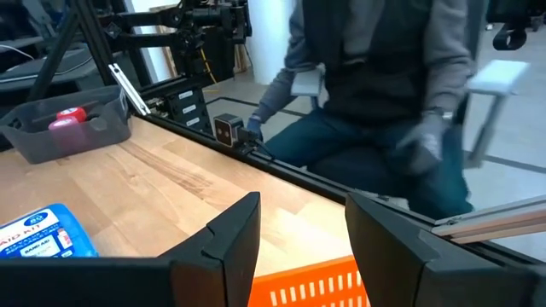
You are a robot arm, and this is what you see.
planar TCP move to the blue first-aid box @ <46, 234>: Left: 9.9 in, then down: 4.7 in
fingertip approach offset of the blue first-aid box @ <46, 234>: 5.7 in
